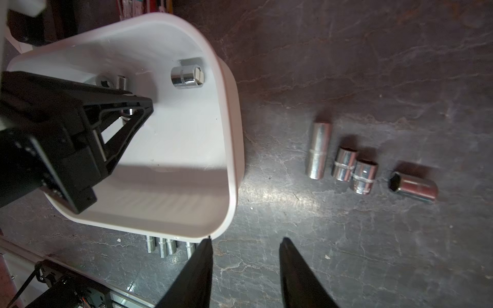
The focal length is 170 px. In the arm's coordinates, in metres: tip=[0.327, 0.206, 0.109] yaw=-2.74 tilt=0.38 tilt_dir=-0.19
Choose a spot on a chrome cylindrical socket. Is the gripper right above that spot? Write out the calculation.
Chrome cylindrical socket: at (344, 163)
Where the gripper would land: (273, 178)
Error right in the picture ≈ 0.062 m
Error up in the picture ≈ 0.028 m
Picture right, in the arm's axes = (cos(yaw), sin(yaw)) = (cos(-2.74), sin(-2.74)) = (-0.920, -0.391)
Picture up, in the arm's axes = (-sin(yaw), cos(yaw)) = (0.391, -0.920)
Move = error right × picture right + error up × picture up = 0.062 × (-0.920, -0.391) + 0.028 × (0.391, -0.920) = (-0.046, -0.050) m
Goal = tip + move = (0.327, 0.206) + (-0.046, -0.050) = (0.281, 0.156) m
Length of the move = √((-0.046)² + (-0.050)²) = 0.068 m
Lined up (within 0.02 m)? 0.068 ≥ 0.02, so no
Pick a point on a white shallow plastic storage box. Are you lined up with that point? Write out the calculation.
White shallow plastic storage box: at (168, 194)
Where the gripper would land: (273, 178)
Error right in the picture ≈ -0.128 m
Error up in the picture ≈ -0.030 m
Picture right, in the arm's axes = (cos(yaw), sin(yaw)) = (cos(-2.74), sin(-2.74)) = (-0.920, -0.391)
Picture up, in the arm's axes = (-sin(yaw), cos(yaw)) = (0.391, -0.920)
Move = error right × picture right + error up × picture up = -0.128 × (-0.920, -0.391) + (-0.030) × (0.391, -0.920) = (0.106, 0.078) m
Goal = tip + move = (0.327, 0.206) + (0.106, 0.078) = (0.433, 0.284) m
Length of the move = √(0.106² + 0.078²) = 0.132 m
Lined up (within 0.02 m)? 0.132 ≥ 0.02, so no
